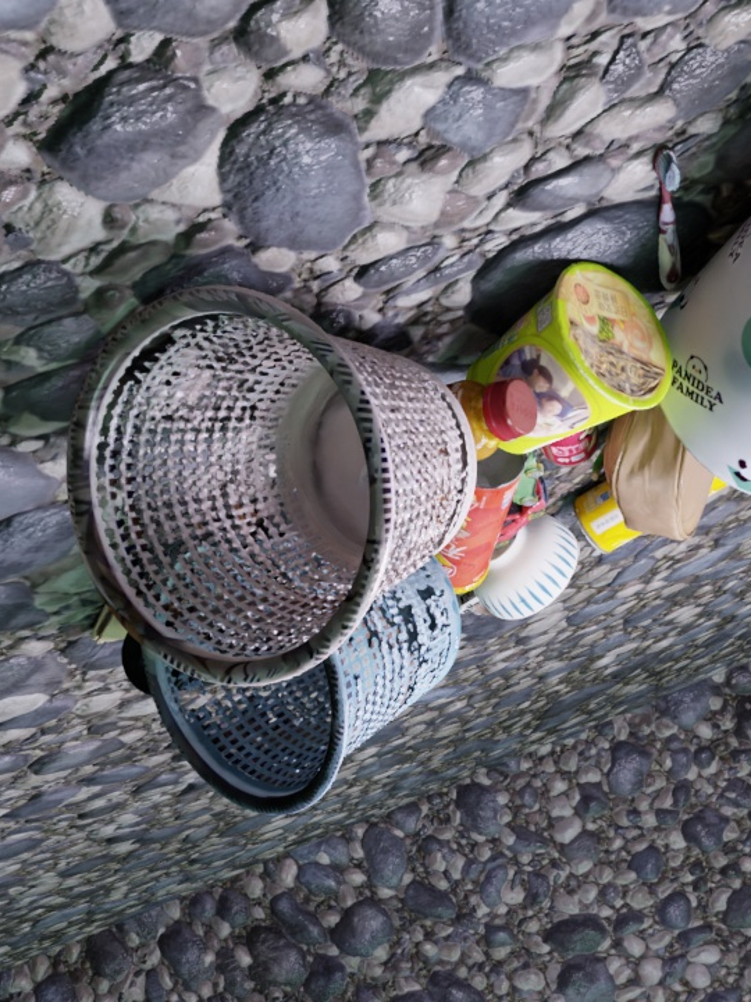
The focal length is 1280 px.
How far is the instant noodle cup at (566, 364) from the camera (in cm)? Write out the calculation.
Edge pixels: (468, 380), (644, 296)
True span across the line of sight ~ 14.0 cm
Apparent span = sqrt((644 - 468)**2 + (380 - 296)**2) = 195 px
Distance from the camera = focal length * true span / apparent span = 1280 * 14.0 / 195 = 91.9 cm
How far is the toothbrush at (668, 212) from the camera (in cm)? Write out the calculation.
Edge pixels: (666, 147), (672, 290)
True span across the line of sight ~ 9.8 cm
Apparent span = sqrt((672 - 666)**2 + (290 - 147)**2) = 143 px
Distance from the camera = focal length * true span / apparent span = 1280 * 9.8 / 143 = 87.7 cm
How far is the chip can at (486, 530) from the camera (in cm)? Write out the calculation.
Edge pixels: (515, 454), (457, 593)
True span across the line of sight ~ 13.4 cm
Apparent span = sqrt((515 - 457)**2 + (593 - 454)**2) = 151 px
Distance from the camera = focal length * true span / apparent span = 1280 * 13.4 / 151 = 113.6 cm
